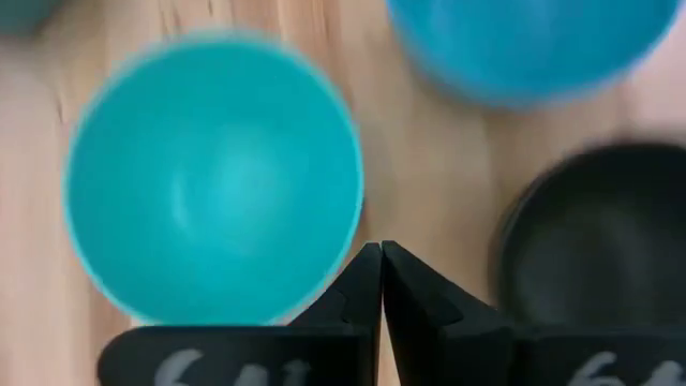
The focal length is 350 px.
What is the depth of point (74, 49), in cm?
25.4
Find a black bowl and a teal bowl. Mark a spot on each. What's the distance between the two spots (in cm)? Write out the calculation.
Black bowl: at (590, 252), depth ≈ 20.3 cm
Teal bowl: at (212, 180), depth ≈ 23.0 cm
Difference in the image plane ≈ 23.7 cm
Depth difference = 23.0 - 20.3 = 2.7 cm
Total distance = √(difference in the image plane² + depth difference²) = √(23.7² + 2.7²) = 23.9 cm
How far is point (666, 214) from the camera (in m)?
0.191
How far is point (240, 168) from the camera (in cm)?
23.2
